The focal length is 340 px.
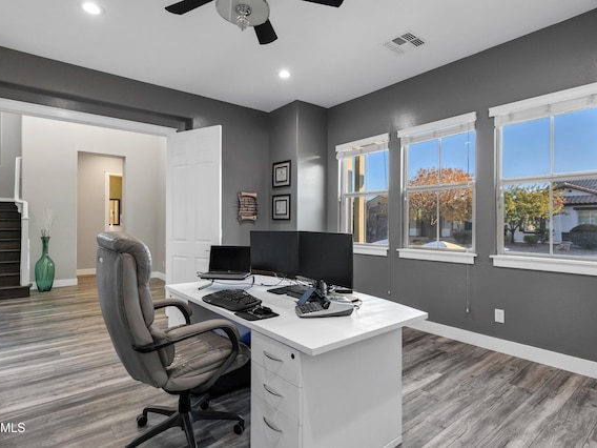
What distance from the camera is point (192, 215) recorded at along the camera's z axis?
4.02 m

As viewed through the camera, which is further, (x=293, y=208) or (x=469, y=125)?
(x=293, y=208)

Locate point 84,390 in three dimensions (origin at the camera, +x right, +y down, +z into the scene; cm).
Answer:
(-157, 122, 240)

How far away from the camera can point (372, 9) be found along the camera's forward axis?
264 centimetres

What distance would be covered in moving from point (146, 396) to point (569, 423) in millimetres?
2759

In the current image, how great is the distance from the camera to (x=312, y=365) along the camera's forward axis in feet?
4.85

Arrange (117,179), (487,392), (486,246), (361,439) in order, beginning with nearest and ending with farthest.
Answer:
(361,439), (487,392), (486,246), (117,179)

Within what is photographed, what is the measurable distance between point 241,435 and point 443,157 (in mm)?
3275

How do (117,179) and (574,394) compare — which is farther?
(117,179)

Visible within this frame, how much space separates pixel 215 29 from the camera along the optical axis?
9.51 ft

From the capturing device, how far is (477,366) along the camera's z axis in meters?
2.92

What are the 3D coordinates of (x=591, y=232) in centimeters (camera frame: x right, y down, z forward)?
(235, 7, 279)

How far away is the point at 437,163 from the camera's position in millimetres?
3778

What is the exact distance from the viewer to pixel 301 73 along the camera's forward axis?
3739 mm

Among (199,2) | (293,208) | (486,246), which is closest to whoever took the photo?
(199,2)

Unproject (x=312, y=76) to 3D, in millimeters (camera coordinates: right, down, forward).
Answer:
(157, -1683, 3826)

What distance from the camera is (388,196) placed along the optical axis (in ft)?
13.8

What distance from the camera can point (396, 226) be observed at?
408 cm

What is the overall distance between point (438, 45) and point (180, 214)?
3.32 meters

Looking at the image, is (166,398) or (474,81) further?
(474,81)

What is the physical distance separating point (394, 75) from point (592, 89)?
5.78 ft

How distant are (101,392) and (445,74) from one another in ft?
14.0

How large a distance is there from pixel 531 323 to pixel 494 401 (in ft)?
3.31
